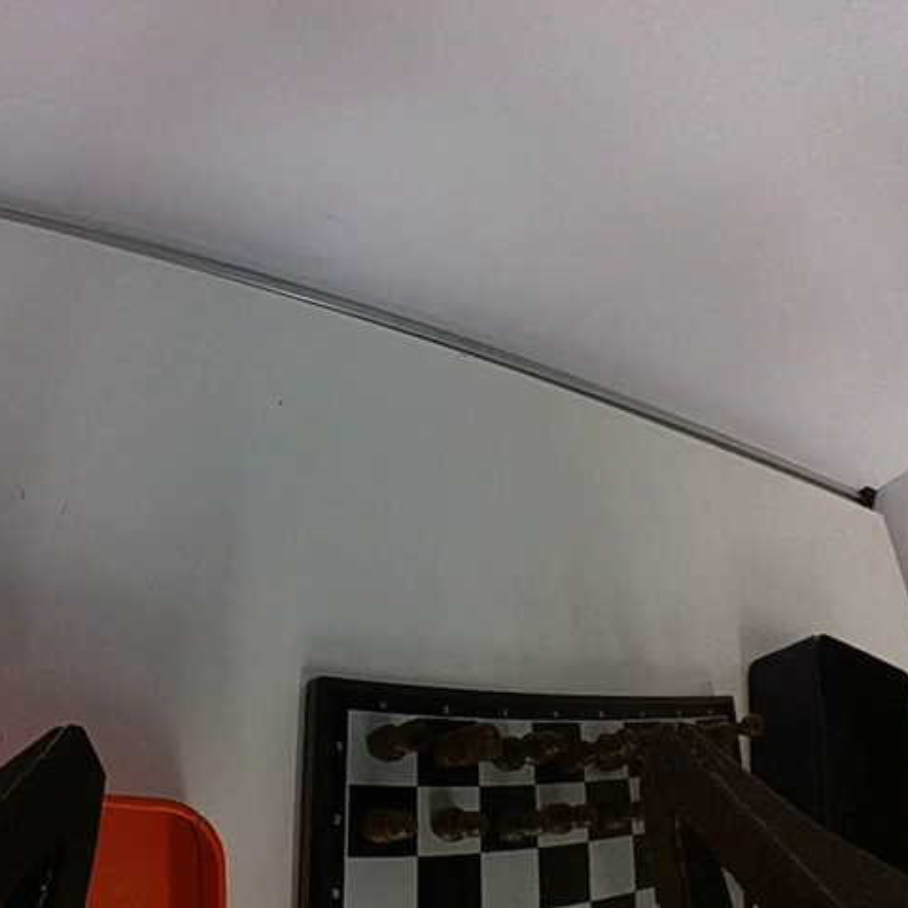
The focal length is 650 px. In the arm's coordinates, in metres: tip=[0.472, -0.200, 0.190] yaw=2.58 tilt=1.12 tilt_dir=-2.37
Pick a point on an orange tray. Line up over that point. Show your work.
Orange tray: pixel (180, 852)
Spot straight below the gripper: (204, 806)
Offset right in the image ≈ 0.003 m
Offset up in the image ≈ -0.017 m
Image right, in the arm's axes = (cos(yaw), sin(yaw)) = (cos(2.58), sin(2.58)) = (-0.846, 0.533)
Image up, in the arm's axes = (-sin(yaw), cos(yaw)) = (-0.533, -0.846)
Move = offset right · image right + offset up · image up = 0.003 · (-0.846, 0.533) + (-0.017) · (-0.533, -0.846) = (0.007, 0.016) m
New position = tip + move = (0.472, -0.200) + (0.007, 0.016) = (0.479, -0.184) m
Distance to move = √(0.007² + 0.016²) = 0.017 m
Lined up to begin with (within 0.02 m)? 0.017 < 0.02, so yes
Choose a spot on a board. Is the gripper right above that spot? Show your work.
Board: pixel (596, 869)
Spot straight below the gripper: (204, 806)
Offset right in the image ≈ 0.199 m
Offset up in the image ≈ -0.029 m
Image right, in the arm's axes = (cos(yaw), sin(yaw)) = (cos(2.58), sin(2.58)) = (-0.846, 0.533)
Image up, in the arm's axes = (-sin(yaw), cos(yaw)) = (-0.533, -0.846)
Move = offset right · image right + offset up · image up = 0.199 · (-0.846, 0.533) + (-0.029) · (-0.533, -0.846) = (-0.153, 0.131) m
New position = tip + move = (0.472, -0.200) + (-0.153, 0.131) = (0.319, -0.069) m
Distance to move = √((-0.153)² + 0.131²) = 0.201 m
Lined up (within 0.02 m)? 0.201 ≥ 0.02, so no
